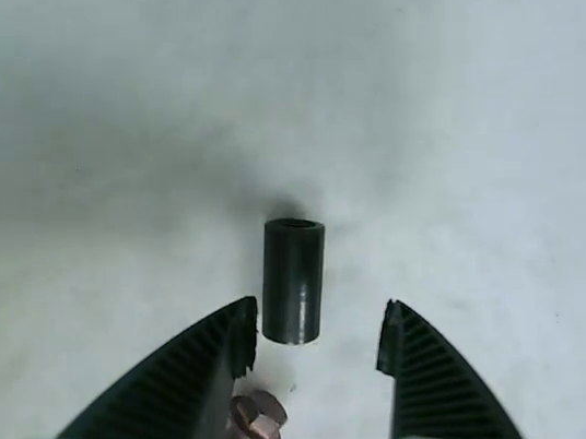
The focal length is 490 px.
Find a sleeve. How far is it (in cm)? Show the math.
Position in the image: (293, 281)
Edges: (262, 280), (321, 283)
Size in the image = √((321 − 262)² + (283 − 280)²) = 59 px
Physical size ≈ 1.8 cm
Depth = focal length × physical size ÷ size in the image = 490 × 1.8 ÷ 59 = 14.9 cm
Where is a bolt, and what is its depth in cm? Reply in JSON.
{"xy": [256, 422], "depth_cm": 15.8}
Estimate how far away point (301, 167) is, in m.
0.159
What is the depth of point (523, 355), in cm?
18.7
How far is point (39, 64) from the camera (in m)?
0.139
